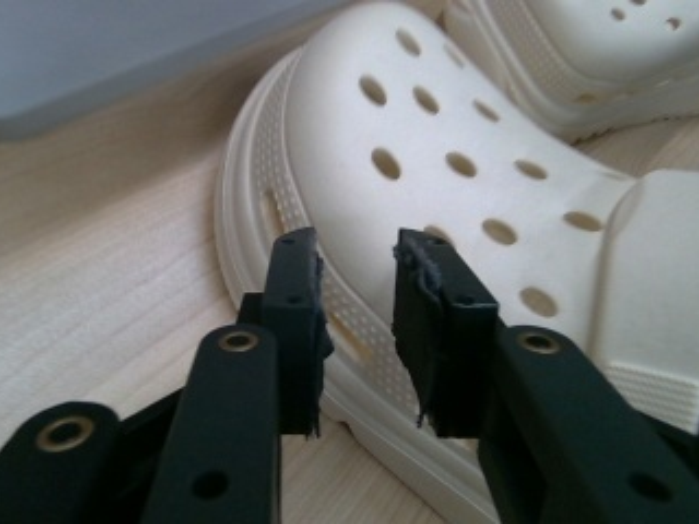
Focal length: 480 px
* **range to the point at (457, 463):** 4.7 inches
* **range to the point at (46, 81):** 5.8 inches
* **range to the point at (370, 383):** 4.8 inches
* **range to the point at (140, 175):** 6.3 inches
